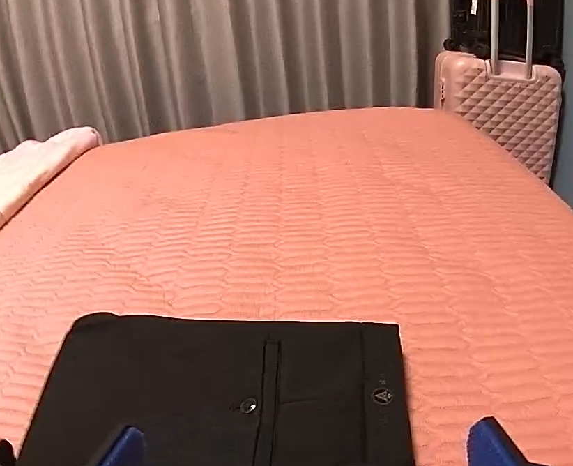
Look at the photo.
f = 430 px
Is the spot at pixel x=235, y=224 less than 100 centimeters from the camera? Yes
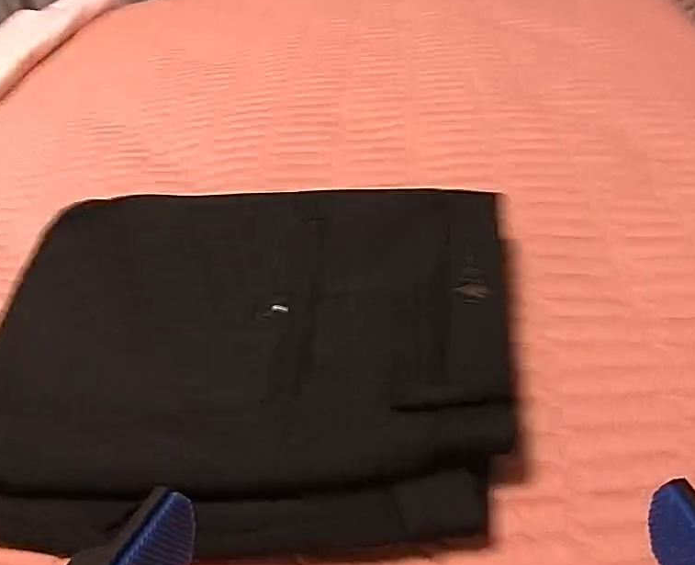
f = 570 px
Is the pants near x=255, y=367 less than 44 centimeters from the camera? Yes
